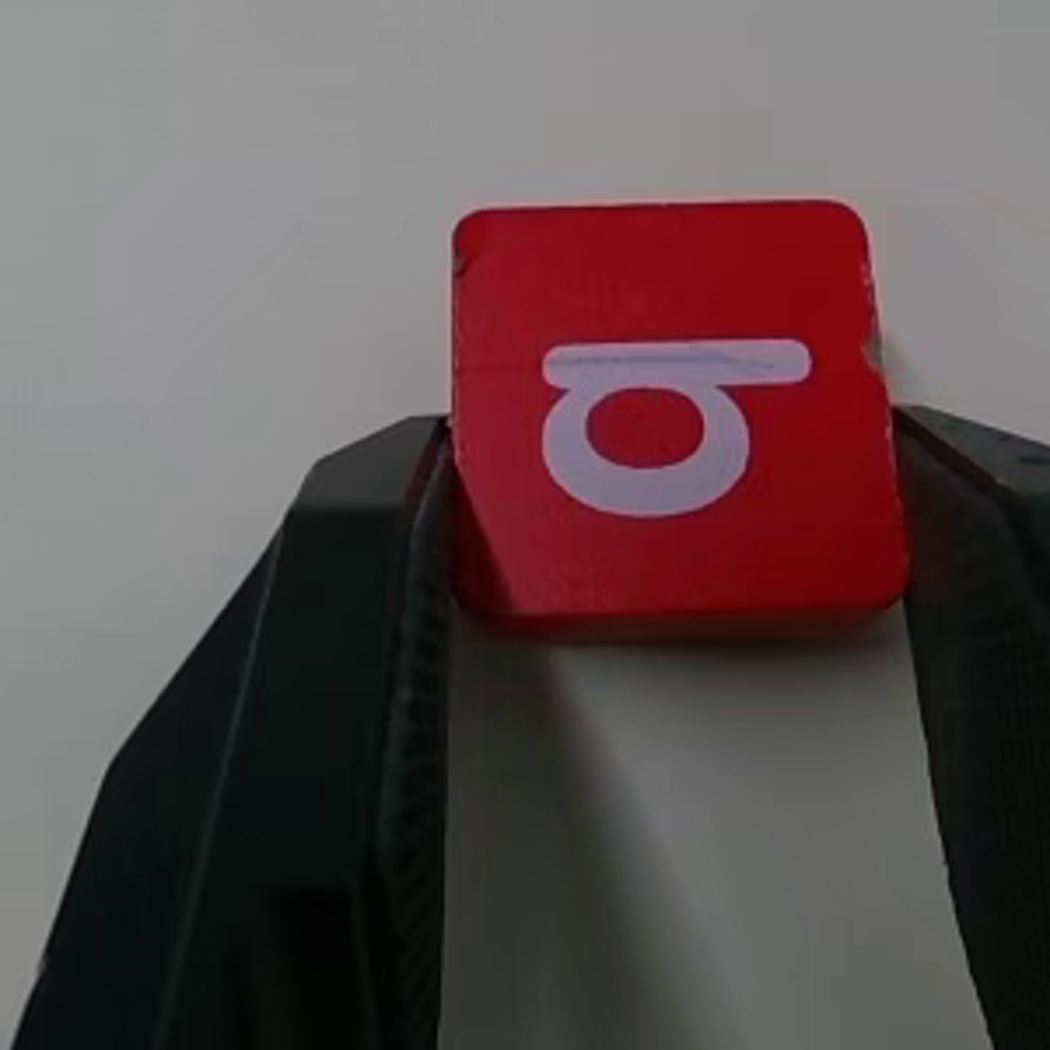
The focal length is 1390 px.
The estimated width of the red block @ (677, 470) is 1 inch.
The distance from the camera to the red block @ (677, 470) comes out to 4 inches.
